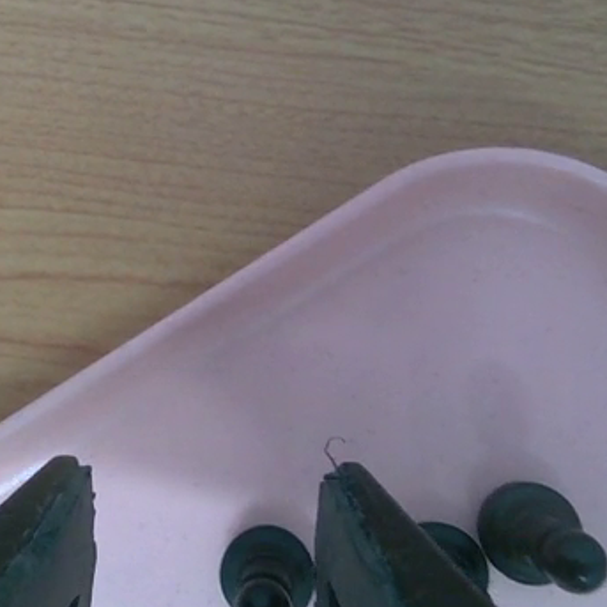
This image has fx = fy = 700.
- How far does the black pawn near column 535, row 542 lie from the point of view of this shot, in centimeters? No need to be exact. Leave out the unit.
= 10
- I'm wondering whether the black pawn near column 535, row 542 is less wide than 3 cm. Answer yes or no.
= yes
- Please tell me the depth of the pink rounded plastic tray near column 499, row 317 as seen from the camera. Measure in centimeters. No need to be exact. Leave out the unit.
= 12
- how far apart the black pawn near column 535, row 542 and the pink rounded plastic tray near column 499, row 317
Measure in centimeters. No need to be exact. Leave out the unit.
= 4
